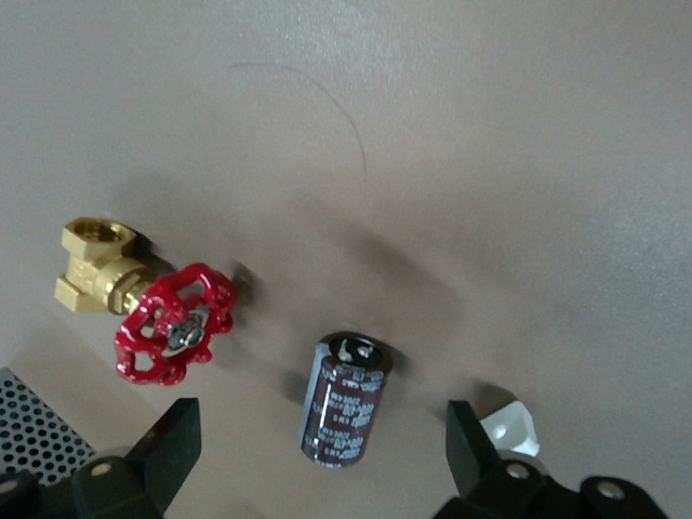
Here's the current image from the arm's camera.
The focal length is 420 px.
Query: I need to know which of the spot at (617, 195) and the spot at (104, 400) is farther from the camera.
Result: The spot at (104, 400).
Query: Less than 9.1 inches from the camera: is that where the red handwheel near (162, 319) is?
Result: Yes.
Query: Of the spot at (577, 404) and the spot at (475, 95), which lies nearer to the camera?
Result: The spot at (475, 95).
